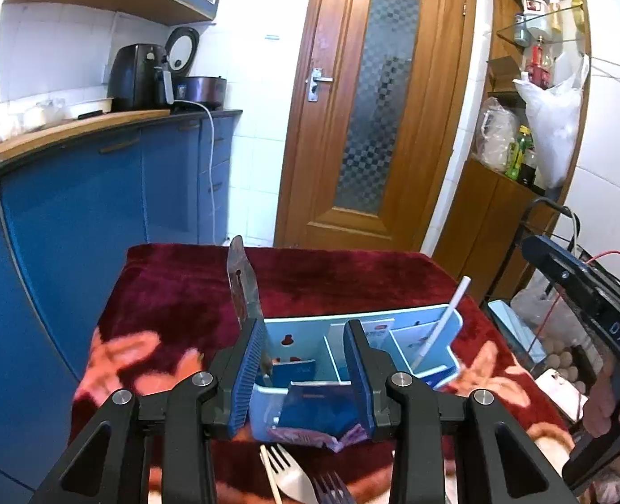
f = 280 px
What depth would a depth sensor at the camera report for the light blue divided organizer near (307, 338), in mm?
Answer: 216 millimeters
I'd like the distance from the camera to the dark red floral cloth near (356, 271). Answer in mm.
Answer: 473 millimeters
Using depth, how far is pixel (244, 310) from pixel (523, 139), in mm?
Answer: 1218 millimeters
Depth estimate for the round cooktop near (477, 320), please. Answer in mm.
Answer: no round cooktop in view
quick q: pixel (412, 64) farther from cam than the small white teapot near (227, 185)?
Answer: not visible
